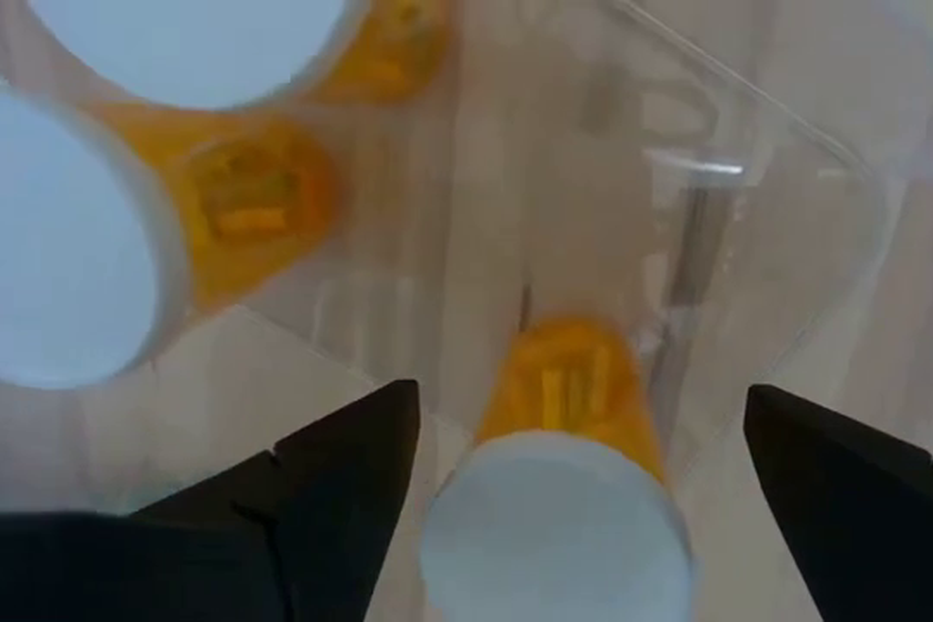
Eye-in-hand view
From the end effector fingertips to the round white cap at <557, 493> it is 2.7 centimetres.
